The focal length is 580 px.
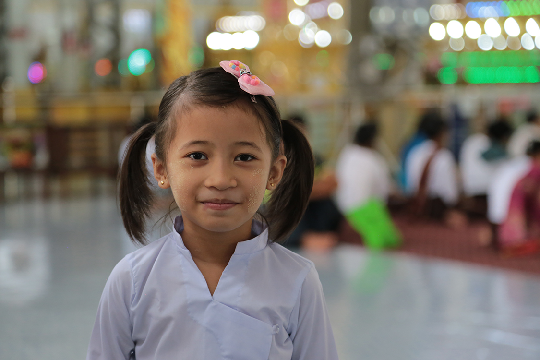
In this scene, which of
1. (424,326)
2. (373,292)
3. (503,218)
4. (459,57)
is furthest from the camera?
(459,57)

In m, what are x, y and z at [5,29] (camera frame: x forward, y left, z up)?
(8.74, 3.97, 2.26)

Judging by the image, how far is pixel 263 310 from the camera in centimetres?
90

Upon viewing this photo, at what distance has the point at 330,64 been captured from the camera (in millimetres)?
8922

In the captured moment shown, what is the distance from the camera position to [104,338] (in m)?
0.91

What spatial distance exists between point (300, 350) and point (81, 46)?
881cm

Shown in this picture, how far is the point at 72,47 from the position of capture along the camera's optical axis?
8891 mm

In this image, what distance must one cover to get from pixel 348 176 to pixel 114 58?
237 inches

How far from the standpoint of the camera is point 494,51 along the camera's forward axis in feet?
28.8

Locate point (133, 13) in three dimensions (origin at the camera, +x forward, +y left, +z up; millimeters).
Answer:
(9398, 2201, 2693)

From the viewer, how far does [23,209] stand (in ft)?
17.6

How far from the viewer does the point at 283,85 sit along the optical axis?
8594mm

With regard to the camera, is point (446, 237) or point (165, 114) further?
point (446, 237)

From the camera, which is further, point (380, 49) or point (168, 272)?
point (380, 49)

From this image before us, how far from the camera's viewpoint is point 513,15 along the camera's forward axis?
8906 millimetres

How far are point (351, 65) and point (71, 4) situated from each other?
190 inches

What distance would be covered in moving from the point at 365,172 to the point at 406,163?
1781 mm

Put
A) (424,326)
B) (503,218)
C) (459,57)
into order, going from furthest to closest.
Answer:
(459,57) → (503,218) → (424,326)

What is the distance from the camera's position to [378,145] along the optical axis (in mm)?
6438

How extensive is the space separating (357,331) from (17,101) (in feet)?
19.5

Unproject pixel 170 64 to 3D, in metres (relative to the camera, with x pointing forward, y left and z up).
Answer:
(9.16, 1.57, 1.82)

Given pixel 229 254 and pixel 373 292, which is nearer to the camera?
pixel 229 254

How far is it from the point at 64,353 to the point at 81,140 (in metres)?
5.01
